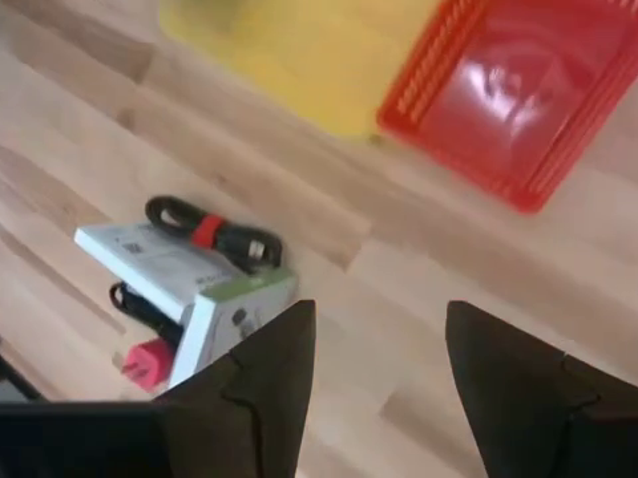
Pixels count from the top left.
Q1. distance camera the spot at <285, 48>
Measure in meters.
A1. About 0.356 meters from the camera.

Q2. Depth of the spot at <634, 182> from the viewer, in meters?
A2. It's about 0.265 meters away.

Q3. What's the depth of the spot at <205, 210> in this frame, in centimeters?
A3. 39.8 centimeters, roughly.

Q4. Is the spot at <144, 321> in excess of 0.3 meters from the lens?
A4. Yep

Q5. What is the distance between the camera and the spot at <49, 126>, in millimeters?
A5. Maybe 470 millimeters.

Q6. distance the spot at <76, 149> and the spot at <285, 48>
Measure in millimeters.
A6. It's about 252 millimeters.

